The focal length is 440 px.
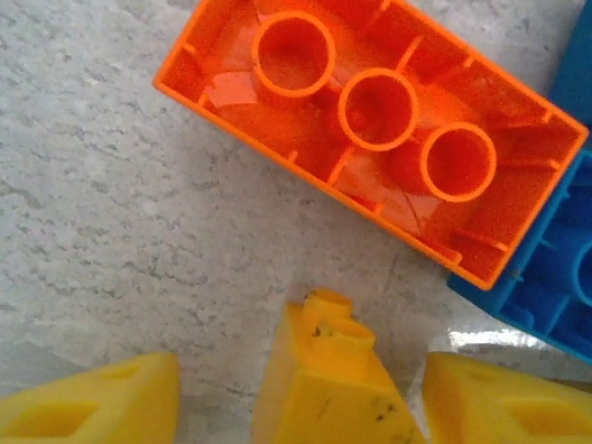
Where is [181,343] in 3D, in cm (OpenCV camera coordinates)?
(-2.4, 2.6, 9.4)

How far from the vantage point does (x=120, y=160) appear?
0.088 m

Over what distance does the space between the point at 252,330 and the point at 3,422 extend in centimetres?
4.6

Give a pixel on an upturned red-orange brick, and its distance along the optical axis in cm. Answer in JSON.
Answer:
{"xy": [368, 110], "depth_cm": 8.5}

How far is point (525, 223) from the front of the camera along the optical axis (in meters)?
0.072

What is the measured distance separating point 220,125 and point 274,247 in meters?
0.033

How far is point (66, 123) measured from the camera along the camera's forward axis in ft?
0.282

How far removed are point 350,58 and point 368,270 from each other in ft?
0.144

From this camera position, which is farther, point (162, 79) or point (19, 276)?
point (19, 276)

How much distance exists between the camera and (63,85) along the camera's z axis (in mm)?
85

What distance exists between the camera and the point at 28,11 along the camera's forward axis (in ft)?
0.271

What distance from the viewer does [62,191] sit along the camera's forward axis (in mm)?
88

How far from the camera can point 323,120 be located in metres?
0.086

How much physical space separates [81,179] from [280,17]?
0.051m

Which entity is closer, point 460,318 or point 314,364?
point 314,364

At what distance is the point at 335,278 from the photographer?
0.095 m

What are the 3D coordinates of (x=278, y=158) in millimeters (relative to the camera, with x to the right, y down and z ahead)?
(-3, -10, 69)

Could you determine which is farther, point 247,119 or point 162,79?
point 247,119
